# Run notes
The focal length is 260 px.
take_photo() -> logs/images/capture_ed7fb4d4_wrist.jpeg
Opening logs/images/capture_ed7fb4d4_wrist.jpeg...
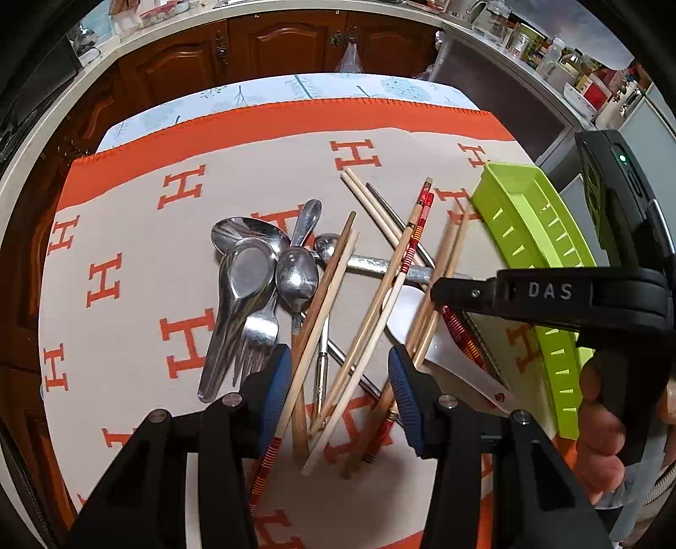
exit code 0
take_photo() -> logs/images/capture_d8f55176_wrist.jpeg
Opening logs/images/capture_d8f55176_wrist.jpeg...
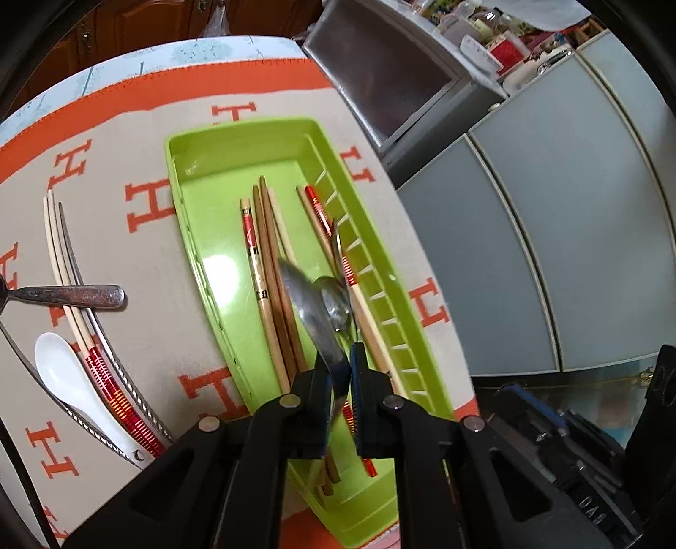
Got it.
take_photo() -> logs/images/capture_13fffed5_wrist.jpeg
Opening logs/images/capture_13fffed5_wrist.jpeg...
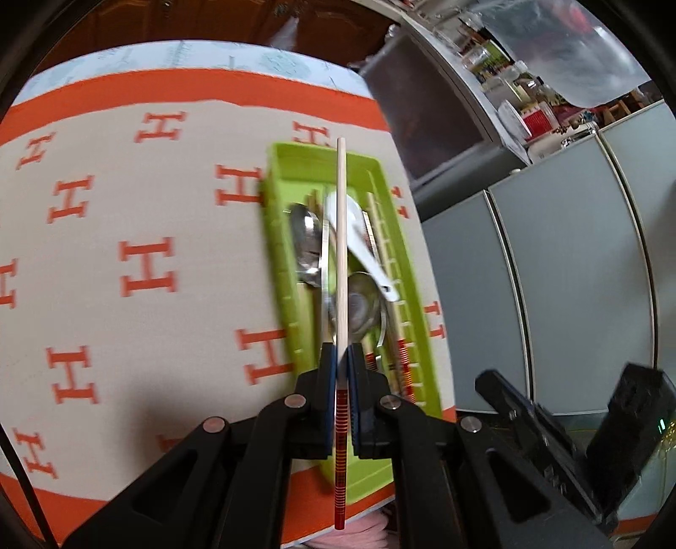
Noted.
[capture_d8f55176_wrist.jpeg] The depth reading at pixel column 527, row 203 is 39.7 centimeters.
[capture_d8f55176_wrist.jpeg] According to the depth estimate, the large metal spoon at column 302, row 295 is 9.8 centimeters from the camera.
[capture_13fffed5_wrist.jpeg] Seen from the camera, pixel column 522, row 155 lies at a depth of 48.3 centimeters.
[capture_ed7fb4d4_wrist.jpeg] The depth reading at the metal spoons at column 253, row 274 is 15.9 centimeters.
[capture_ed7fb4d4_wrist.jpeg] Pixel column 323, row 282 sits 17.3 centimeters from the camera.
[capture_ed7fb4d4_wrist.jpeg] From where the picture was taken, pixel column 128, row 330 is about 15.4 centimeters away.
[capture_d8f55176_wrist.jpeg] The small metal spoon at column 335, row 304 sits 17.2 centimeters from the camera.
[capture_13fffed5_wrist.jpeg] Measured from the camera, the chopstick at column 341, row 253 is 13.6 centimeters away.
